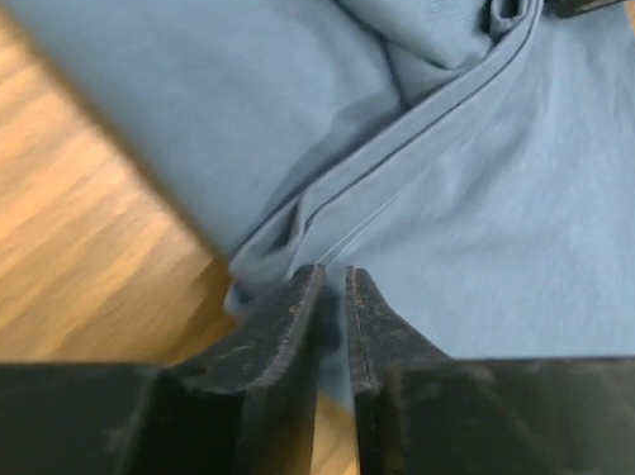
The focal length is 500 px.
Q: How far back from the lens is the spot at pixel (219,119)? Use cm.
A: 14 centimetres
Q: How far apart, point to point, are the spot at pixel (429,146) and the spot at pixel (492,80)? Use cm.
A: 4 centimetres
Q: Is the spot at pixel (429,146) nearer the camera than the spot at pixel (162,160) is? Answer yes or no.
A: no
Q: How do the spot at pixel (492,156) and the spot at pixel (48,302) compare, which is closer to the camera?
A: the spot at pixel (48,302)
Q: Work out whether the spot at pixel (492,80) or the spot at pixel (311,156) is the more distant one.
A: the spot at pixel (492,80)
